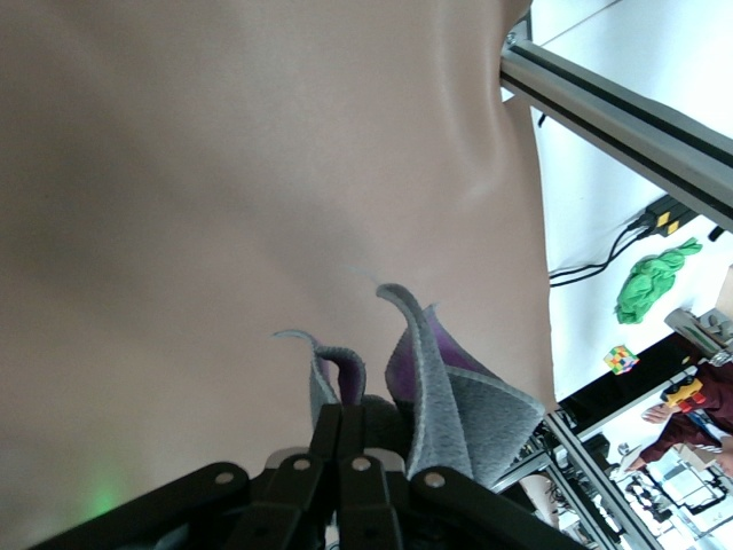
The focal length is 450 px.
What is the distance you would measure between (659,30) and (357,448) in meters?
0.672

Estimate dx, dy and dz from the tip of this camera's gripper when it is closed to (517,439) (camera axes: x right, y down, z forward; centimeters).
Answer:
(6.8, 0.0, 0.9)

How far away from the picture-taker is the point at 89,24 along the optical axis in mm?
329

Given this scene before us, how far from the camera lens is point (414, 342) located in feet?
0.588

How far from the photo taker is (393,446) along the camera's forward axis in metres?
0.146

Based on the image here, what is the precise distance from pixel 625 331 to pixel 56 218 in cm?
128.2

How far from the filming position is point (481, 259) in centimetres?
70.9

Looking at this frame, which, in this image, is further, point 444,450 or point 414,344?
point 414,344

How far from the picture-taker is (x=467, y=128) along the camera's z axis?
20.84 inches

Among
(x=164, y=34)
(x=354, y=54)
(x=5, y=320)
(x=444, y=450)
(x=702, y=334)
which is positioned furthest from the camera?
(x=702, y=334)

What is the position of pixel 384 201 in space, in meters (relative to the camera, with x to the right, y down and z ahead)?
(0.017, -0.098, 0.551)

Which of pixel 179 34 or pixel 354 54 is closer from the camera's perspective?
pixel 179 34

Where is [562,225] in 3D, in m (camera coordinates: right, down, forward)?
(0.326, -0.093, 0.749)

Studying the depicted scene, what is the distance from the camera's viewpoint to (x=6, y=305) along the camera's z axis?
44.6 cm

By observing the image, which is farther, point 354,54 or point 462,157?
point 462,157

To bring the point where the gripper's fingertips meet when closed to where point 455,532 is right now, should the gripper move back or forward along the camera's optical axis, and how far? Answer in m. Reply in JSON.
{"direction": "back", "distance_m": 0.066}

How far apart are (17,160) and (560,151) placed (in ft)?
2.059

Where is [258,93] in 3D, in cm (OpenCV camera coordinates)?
(-10.4, -17.3, 41.0)

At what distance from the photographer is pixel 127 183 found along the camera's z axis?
0.415 metres

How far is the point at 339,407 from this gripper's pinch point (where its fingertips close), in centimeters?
1.7

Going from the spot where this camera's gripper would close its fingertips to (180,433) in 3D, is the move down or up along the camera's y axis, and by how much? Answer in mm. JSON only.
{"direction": "down", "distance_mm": 178}

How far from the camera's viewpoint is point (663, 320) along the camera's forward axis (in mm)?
1254

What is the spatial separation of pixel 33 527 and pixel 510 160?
2.982 ft

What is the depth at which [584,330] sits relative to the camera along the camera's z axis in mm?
1081

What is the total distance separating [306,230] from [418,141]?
0.552 feet

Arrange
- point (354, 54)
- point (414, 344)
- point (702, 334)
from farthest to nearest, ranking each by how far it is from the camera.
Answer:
point (702, 334) > point (354, 54) > point (414, 344)

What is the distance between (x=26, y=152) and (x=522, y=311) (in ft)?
2.598
